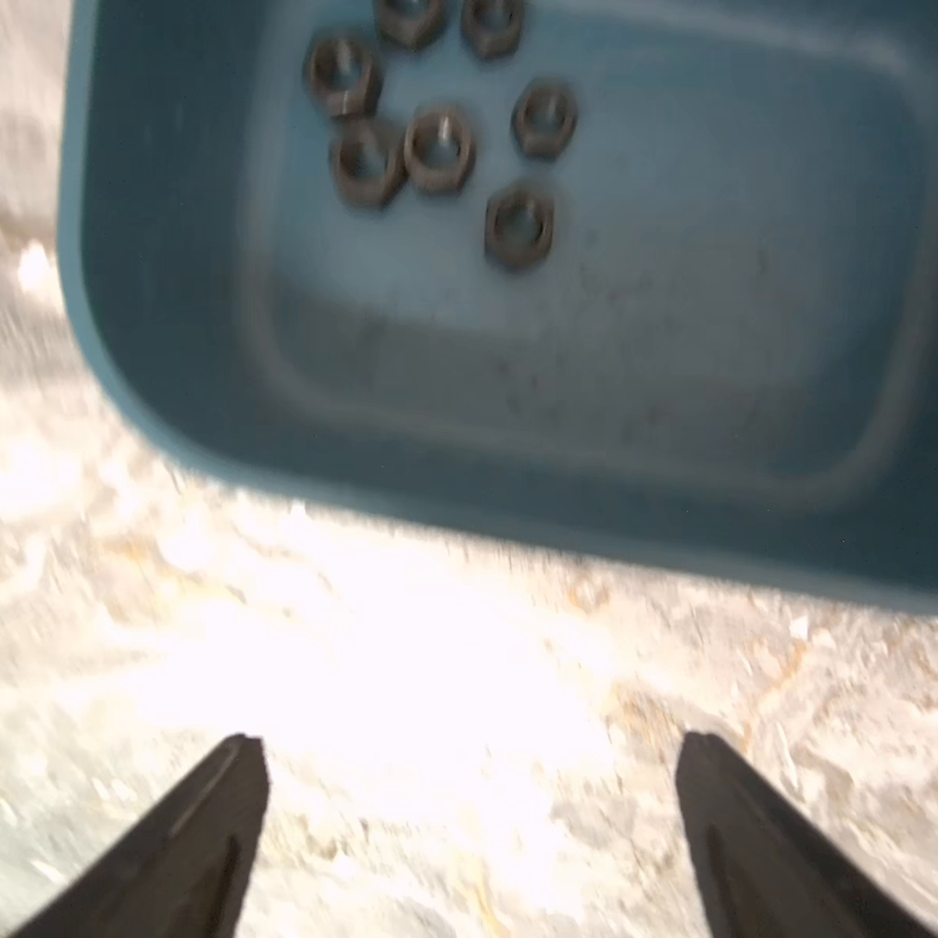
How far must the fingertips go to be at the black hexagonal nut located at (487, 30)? ~191 mm
